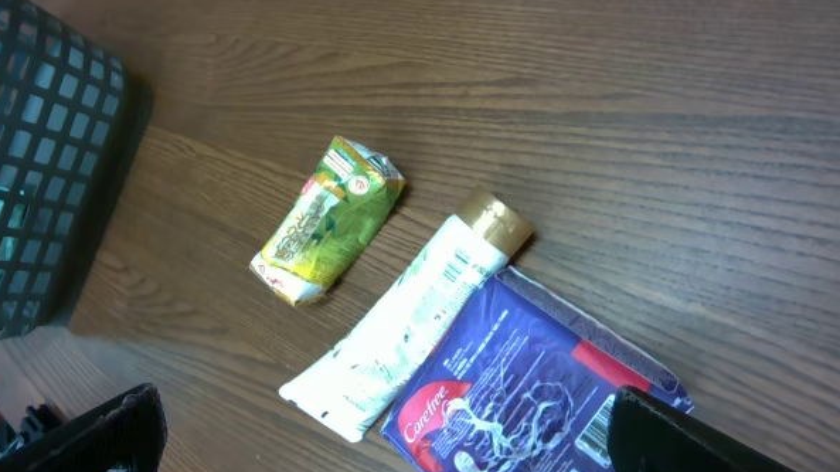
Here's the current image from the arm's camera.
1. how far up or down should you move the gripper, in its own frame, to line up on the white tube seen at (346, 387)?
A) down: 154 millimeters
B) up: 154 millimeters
A
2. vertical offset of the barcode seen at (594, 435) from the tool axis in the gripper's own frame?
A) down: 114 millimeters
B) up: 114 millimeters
A
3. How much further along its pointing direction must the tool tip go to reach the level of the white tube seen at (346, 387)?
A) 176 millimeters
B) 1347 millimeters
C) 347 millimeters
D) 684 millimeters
A
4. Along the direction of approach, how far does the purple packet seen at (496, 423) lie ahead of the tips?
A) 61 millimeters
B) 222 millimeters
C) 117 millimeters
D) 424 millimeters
C
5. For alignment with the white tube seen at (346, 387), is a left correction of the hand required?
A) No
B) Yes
B
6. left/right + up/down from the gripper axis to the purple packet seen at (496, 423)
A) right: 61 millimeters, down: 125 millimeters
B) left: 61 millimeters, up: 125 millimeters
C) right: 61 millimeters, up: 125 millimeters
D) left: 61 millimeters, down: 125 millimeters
A
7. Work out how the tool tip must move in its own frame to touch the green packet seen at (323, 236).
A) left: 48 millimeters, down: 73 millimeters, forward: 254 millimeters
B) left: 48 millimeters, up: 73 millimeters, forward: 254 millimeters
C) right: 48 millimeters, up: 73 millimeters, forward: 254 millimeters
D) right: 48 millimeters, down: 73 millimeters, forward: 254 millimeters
A
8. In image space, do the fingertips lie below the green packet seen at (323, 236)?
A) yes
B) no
A
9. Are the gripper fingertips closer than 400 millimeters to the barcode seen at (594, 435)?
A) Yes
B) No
A
